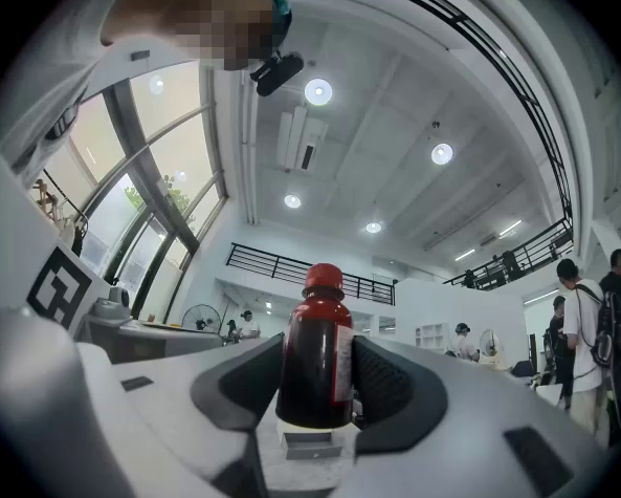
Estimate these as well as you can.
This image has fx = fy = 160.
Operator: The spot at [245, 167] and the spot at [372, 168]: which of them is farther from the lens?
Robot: The spot at [372, 168]
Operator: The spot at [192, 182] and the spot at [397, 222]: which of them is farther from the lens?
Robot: The spot at [397, 222]
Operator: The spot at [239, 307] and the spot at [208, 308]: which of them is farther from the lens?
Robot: The spot at [239, 307]
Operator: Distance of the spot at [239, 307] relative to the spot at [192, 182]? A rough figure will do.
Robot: Approximately 6.6 m
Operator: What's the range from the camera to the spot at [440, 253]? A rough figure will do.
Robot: Approximately 6.5 m
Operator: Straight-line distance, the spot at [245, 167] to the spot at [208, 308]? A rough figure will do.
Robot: Approximately 3.5 m
